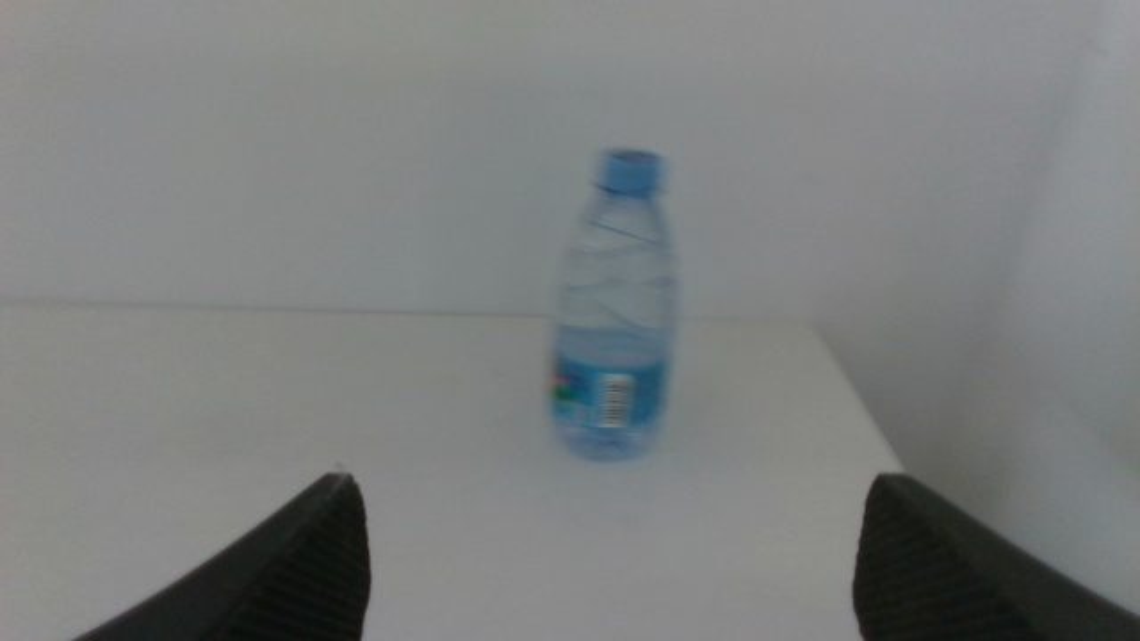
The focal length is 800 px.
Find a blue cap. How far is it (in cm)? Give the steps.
Location: (631, 166)
Edges: (599, 168), (659, 175)
Apparent size = √((659 - 599)² + (175 - 168)²) = 60 px
Physical size ≈ 2.9 cm
Distance = focal length · physical size / apparent size = 800 · 2.9 / 60 = 38.7 cm
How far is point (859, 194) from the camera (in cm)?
56.4
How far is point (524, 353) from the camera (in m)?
0.55
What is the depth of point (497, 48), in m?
0.51
